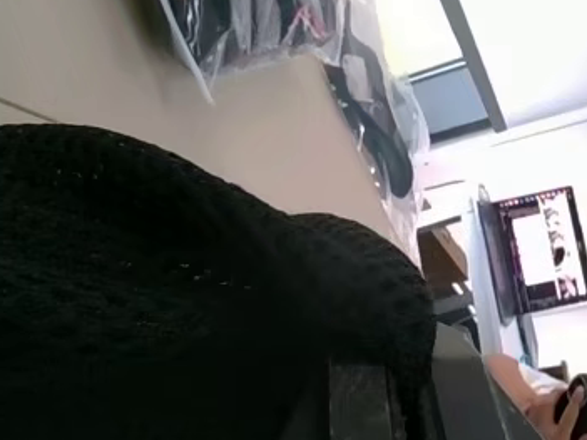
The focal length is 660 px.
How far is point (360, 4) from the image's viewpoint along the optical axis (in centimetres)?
61.9

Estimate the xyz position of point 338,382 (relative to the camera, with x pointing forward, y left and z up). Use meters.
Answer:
(0.072, -0.005, -0.018)

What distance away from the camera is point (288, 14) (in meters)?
0.364

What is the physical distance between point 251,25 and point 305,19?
6.3cm

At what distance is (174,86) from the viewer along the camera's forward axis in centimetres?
32.2

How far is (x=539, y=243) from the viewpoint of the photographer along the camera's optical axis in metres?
1.579

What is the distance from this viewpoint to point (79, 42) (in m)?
0.267

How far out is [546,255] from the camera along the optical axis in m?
1.577

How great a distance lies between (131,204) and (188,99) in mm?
226

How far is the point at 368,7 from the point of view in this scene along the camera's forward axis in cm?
64.1

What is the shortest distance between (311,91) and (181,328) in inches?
17.00

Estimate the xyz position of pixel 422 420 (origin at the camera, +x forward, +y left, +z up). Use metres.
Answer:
(0.070, -0.014, -0.022)

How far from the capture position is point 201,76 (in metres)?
0.304

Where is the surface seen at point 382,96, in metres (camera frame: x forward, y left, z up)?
(0.605, -0.080, 0.110)

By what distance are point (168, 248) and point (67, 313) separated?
0.060 ft

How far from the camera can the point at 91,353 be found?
9.3 cm

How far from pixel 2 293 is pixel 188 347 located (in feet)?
0.097

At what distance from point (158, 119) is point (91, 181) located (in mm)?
190
